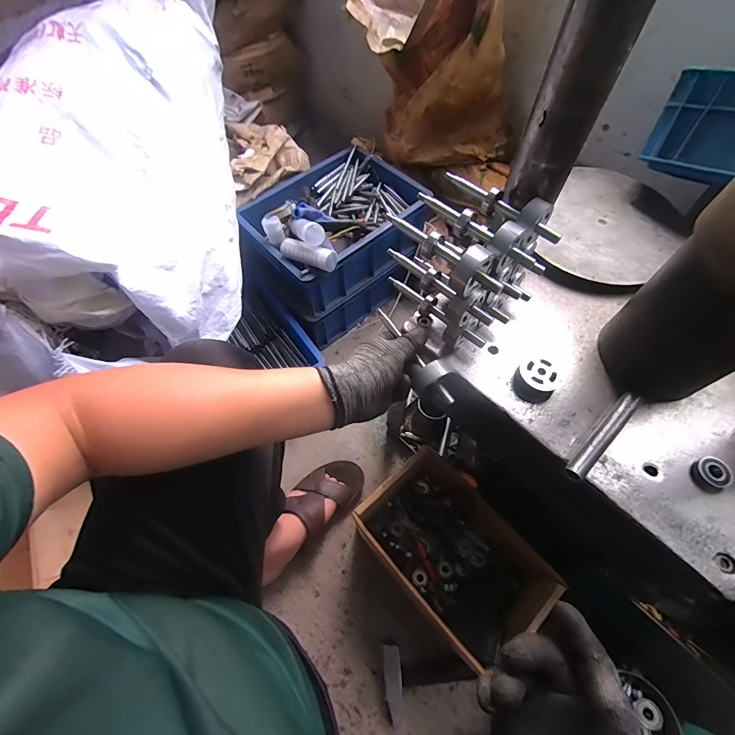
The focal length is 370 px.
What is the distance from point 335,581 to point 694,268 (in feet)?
2.557

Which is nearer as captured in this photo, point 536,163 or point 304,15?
point 536,163

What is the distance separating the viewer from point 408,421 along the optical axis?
913 millimetres

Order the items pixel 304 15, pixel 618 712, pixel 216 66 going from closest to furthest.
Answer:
1. pixel 618 712
2. pixel 216 66
3. pixel 304 15

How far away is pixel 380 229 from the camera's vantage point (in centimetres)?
85.3

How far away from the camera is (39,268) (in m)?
0.511

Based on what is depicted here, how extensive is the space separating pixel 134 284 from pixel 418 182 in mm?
858

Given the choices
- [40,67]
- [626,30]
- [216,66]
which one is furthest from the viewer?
[216,66]

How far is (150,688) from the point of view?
0.809ft

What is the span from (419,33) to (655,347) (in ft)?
2.784

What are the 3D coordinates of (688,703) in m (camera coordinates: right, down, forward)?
(0.490, 0.512, 0.568)

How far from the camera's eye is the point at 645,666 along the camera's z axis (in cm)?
59.2

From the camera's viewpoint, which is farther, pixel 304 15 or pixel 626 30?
pixel 304 15

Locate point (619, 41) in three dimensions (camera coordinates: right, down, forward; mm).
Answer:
(209, -271, 309)

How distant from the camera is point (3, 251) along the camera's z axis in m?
0.471

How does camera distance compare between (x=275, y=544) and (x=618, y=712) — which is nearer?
(x=618, y=712)

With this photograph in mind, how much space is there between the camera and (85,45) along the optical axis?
67.5cm

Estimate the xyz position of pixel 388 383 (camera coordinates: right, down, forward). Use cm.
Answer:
(2.3, 1.7, 39.4)

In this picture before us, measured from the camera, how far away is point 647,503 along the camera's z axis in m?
0.414

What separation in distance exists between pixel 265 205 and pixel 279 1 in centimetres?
86.1

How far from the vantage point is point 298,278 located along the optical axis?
0.795m

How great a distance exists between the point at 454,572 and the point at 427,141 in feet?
3.452

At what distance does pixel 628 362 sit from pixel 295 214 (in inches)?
27.18
